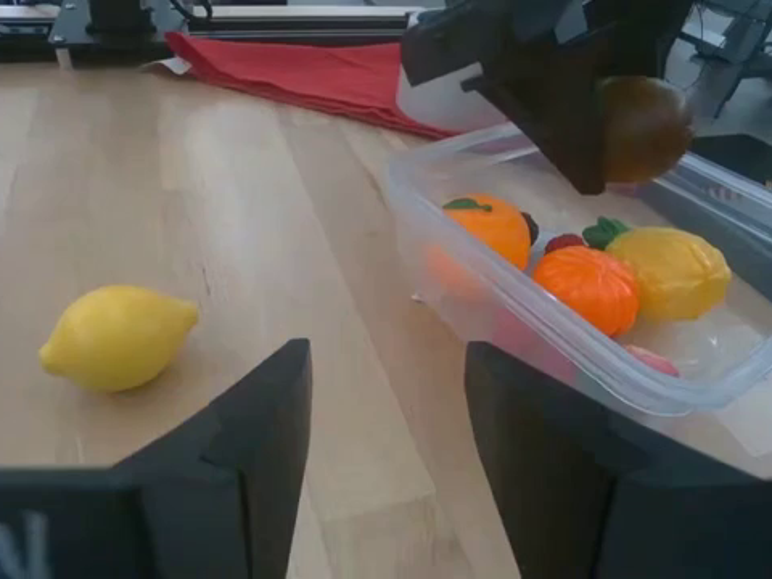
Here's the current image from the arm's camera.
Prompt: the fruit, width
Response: Close to 0.039 m.

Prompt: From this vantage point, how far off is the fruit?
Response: 0.235 m or so.

